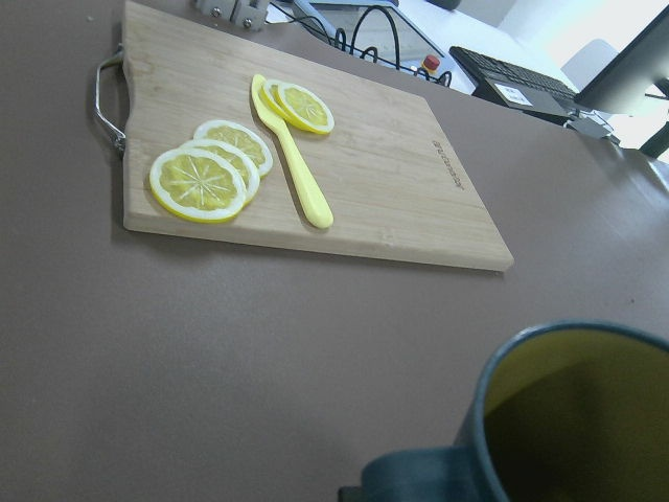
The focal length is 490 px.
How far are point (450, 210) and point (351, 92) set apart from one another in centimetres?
16.1

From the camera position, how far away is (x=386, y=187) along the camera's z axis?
1.363 ft

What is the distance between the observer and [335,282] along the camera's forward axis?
34.0 cm

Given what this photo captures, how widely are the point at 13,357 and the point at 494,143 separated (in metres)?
0.57

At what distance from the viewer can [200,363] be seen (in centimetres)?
25.8

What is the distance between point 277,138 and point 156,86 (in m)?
0.10

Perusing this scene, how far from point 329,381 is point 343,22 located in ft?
2.43

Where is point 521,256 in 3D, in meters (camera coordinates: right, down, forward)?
(0.185, 0.003, 0.483)

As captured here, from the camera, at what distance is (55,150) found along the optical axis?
0.982 feet

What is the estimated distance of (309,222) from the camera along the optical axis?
0.34 m

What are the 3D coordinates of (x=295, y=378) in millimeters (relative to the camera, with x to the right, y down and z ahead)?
(-23, 71, 279)

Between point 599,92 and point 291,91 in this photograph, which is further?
point 599,92

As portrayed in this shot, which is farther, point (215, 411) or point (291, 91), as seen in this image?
point (291, 91)

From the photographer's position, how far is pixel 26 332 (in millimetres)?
227

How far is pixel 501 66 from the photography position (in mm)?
1144

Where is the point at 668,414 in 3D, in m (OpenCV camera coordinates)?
(0.097, 0.047, 0.140)

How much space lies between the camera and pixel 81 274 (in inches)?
10.11

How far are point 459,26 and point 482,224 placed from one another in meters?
1.01

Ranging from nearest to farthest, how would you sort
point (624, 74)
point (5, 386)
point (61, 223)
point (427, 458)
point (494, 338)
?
point (427, 458) < point (5, 386) < point (61, 223) < point (494, 338) < point (624, 74)

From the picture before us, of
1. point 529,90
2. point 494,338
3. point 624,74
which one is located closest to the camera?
point 494,338

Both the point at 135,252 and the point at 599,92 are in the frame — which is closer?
the point at 135,252

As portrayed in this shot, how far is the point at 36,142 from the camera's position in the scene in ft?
0.97

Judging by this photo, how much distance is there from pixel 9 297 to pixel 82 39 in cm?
24.0
